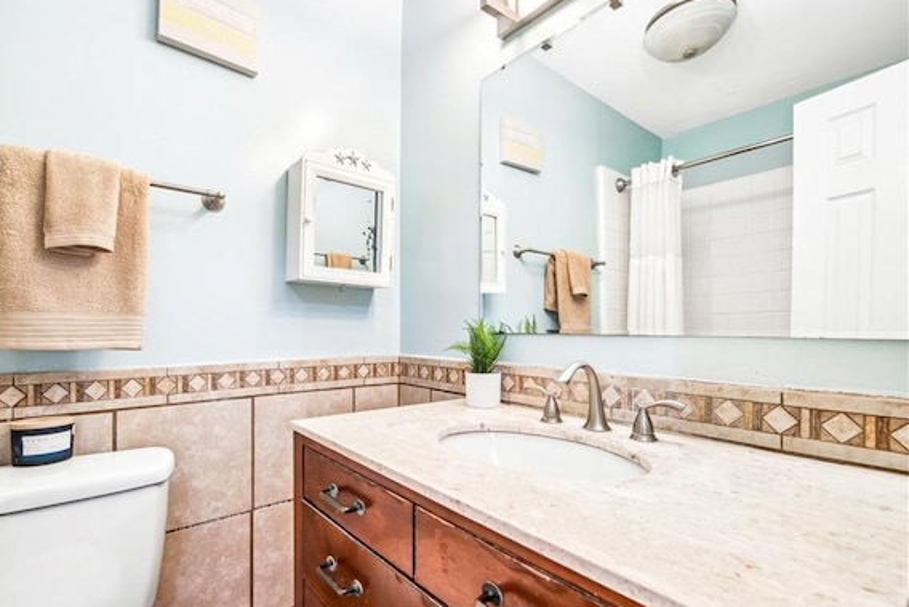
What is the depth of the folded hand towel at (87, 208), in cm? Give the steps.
Edge pixels: (80, 155), (80, 254)
True size ≈ 20.9 cm
Size in the image = 254 − 155 = 99 px
Focal length ≈ 430 px
Depth = focal length × true size / size in the image = 430 × 20.9 / 99 = 90.8 cm
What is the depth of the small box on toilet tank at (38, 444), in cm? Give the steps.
Edge pixels: (9, 440), (73, 440)
True size ≈ 13.4 cm
Size in the image = 73 − 9 = 64 px
Depth = focal length × true size / size in the image = 430 × 13.4 / 64 = 90.0 cm
